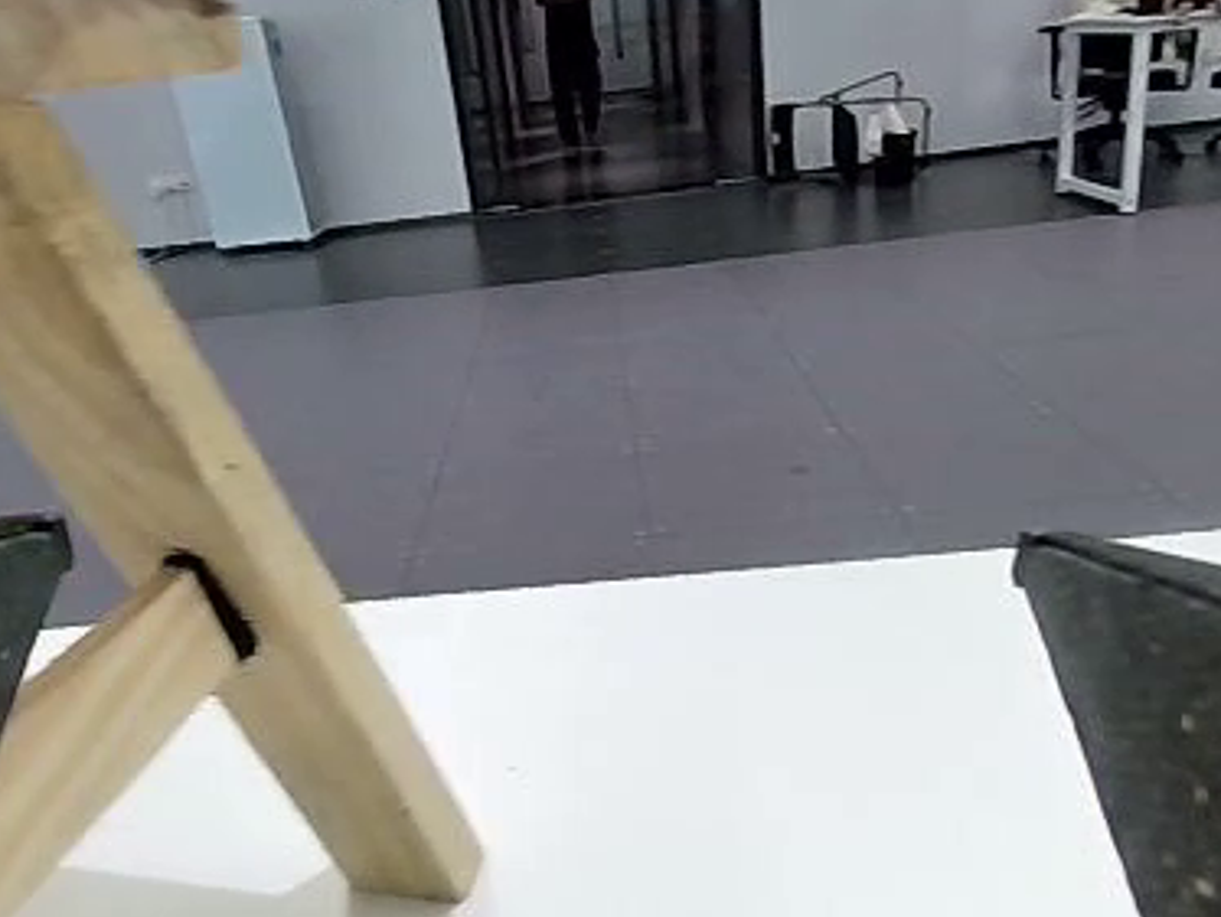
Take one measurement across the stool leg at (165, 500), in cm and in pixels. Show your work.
Real size: about 4.0 cm
Edge pixels: (101, 546), (250, 441)
Size in pixels = sqrt((250 - 101)^2 + (546 - 441)^2) = 182 px
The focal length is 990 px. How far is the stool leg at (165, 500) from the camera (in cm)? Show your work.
Depth = focal length * real size / size in pixels = 990 * 4.0 / 182 = 21.8 cm
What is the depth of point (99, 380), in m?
0.188
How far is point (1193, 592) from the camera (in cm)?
7.2
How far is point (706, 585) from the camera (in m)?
0.386
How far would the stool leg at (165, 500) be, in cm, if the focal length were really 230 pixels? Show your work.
Depth = focal length * real size / size in pixels = 230 * 4.0 / 182 = 5.1 cm
